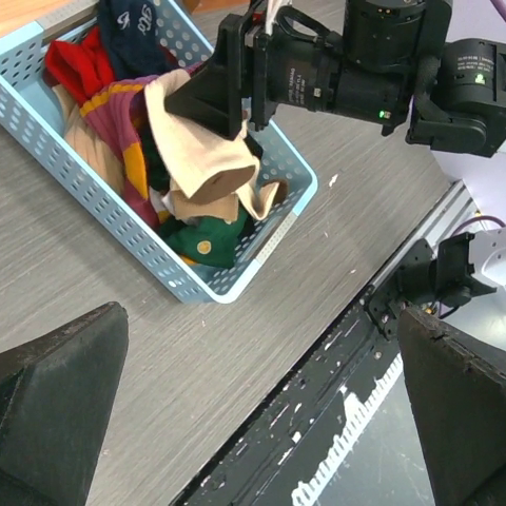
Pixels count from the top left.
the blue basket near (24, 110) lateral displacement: Left by 19.7 centimetres.
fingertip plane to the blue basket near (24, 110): 24.7 centimetres.
